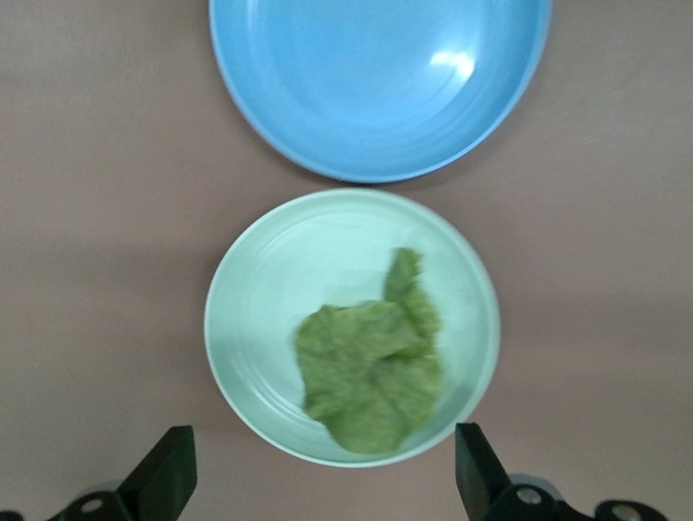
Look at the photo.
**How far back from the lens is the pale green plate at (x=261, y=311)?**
33.4 centimetres

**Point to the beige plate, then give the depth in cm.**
I'd need a view that shows the beige plate, and this one doesn't.

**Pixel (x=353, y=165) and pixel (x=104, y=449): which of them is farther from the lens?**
pixel (x=104, y=449)

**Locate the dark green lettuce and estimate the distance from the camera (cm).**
(x=371, y=369), 32.1 centimetres

